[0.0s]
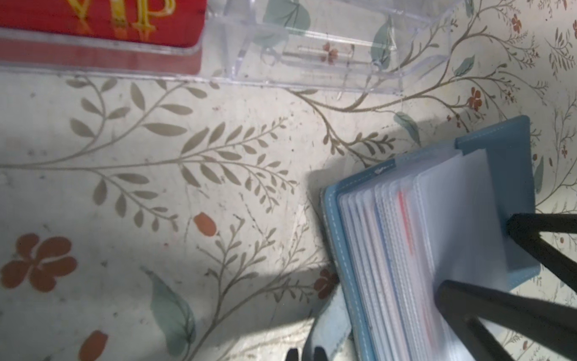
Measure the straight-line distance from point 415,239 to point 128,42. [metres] 0.120 metres
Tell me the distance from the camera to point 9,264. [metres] 0.085 metres
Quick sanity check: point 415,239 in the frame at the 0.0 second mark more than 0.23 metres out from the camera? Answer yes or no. No
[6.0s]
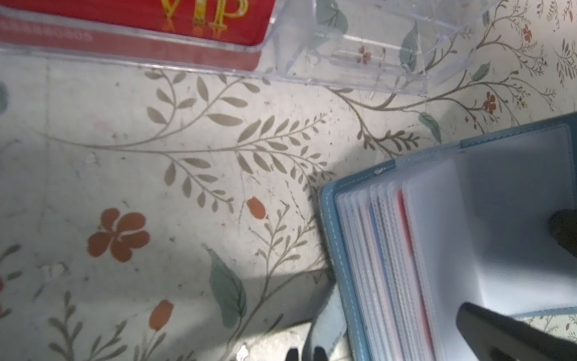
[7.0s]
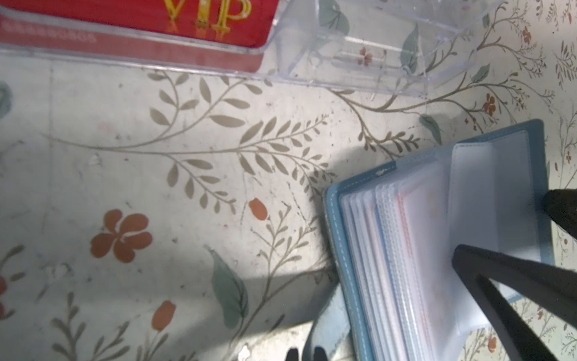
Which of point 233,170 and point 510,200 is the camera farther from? Point 510,200
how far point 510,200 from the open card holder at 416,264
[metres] 0.089 metres
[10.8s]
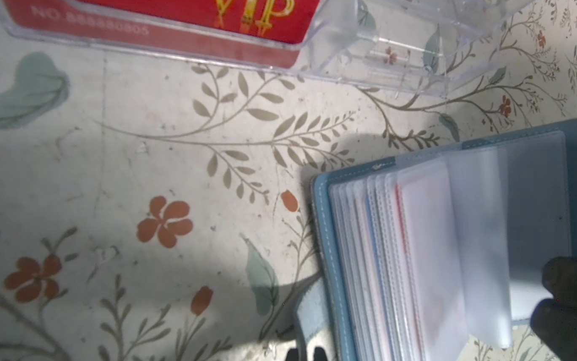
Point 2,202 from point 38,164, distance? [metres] 0.012 metres
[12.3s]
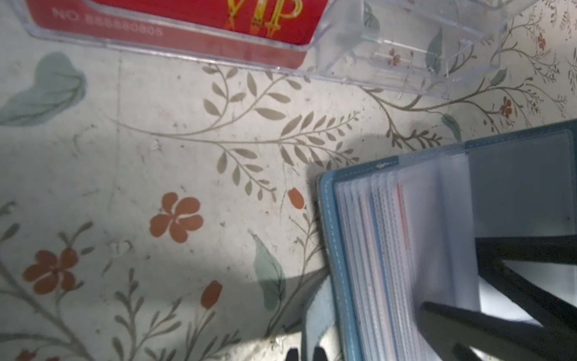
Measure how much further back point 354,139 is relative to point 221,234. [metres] 0.033 metres
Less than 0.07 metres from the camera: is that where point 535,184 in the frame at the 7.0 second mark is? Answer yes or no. No
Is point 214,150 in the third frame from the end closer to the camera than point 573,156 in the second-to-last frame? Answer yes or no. Yes
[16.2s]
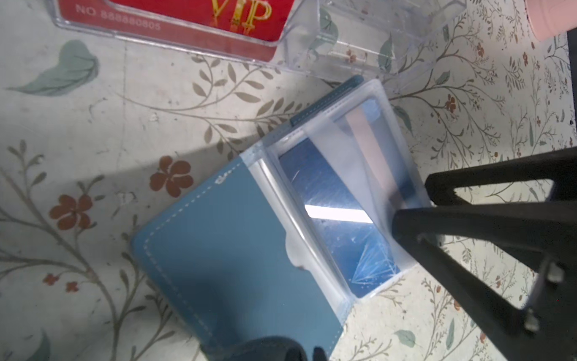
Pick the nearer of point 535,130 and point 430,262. Point 430,262
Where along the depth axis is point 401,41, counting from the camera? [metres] 0.224 metres
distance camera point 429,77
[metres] 0.240 metres
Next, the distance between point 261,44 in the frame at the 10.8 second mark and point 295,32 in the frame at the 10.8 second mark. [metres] 0.014 metres
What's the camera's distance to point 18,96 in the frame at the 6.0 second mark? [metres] 0.088 metres
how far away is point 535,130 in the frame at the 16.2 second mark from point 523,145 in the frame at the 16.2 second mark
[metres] 0.051 metres
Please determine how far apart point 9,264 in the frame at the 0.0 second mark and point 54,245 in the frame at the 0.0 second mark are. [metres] 0.011 metres
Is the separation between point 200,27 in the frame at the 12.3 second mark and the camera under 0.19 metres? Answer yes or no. Yes
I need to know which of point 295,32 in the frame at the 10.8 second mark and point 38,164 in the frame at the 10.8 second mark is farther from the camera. Point 295,32 in the frame at the 10.8 second mark
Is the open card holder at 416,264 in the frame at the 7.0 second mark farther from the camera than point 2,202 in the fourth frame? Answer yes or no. Yes
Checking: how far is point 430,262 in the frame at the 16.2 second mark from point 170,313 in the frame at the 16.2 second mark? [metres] 0.118 metres
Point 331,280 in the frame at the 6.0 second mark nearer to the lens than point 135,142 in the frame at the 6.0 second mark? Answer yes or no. No
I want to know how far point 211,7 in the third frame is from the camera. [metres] 0.095 metres
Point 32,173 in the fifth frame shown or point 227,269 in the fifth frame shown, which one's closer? Point 32,173 in the fifth frame shown
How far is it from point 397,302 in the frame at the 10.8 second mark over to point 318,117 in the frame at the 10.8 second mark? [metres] 0.082 metres
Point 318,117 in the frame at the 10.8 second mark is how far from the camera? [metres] 0.131 metres
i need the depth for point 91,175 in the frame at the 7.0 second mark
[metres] 0.094 metres
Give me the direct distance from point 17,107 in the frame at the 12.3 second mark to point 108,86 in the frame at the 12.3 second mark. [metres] 0.023 metres
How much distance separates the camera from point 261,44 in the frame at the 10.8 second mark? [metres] 0.106 metres
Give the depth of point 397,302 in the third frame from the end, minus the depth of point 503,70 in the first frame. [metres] -0.106 metres
